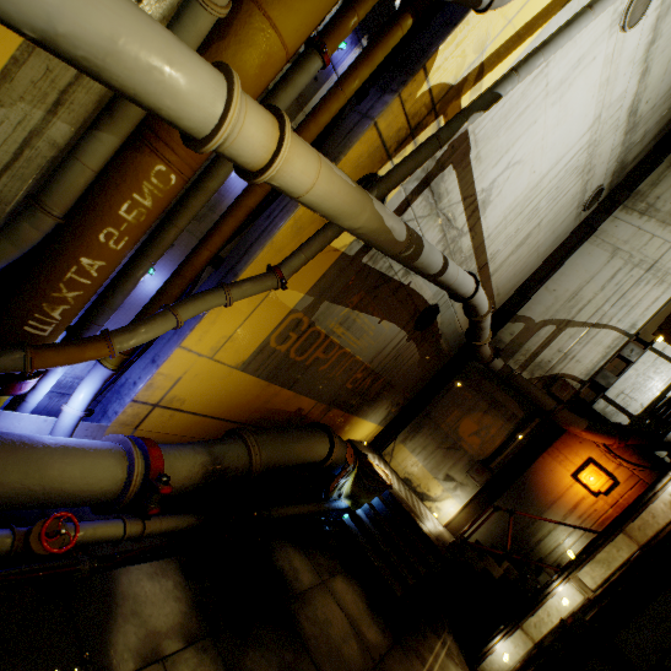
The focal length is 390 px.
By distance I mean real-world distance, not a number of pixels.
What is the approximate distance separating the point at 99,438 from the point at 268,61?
17.0 feet

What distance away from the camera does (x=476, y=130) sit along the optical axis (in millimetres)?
6770

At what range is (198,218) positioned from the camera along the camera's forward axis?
504cm

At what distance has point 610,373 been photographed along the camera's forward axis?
11.3 meters

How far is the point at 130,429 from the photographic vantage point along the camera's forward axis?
5877 mm

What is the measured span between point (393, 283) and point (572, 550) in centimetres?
890

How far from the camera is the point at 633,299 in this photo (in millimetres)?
11845

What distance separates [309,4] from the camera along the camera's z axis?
3697 millimetres

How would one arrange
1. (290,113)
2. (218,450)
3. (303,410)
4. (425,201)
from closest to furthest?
(290,113) → (218,450) → (425,201) → (303,410)

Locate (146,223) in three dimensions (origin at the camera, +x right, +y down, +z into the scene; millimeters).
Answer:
(-1922, -1124, 3994)

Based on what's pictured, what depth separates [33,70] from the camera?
9.83 feet

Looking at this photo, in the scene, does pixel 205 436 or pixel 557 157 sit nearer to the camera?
pixel 205 436

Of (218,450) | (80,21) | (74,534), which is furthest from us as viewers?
(218,450)

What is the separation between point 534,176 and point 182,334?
8.31 metres

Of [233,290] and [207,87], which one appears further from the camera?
[233,290]

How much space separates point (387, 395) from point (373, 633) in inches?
240

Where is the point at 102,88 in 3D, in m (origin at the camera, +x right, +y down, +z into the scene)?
(-1.95, -2.05, 3.32)

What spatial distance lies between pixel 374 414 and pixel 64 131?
33.8 ft

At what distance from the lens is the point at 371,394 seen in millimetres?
10931

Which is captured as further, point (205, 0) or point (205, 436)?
point (205, 436)

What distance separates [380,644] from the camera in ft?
22.3

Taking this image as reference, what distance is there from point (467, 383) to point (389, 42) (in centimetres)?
1035

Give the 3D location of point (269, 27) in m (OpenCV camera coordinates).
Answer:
(-0.60, -2.75, 3.61)
